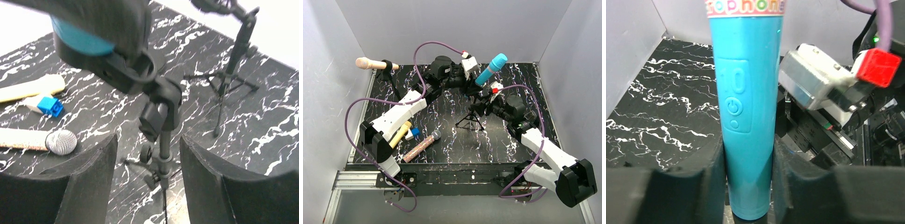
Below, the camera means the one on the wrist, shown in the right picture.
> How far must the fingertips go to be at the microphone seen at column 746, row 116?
about 57mm
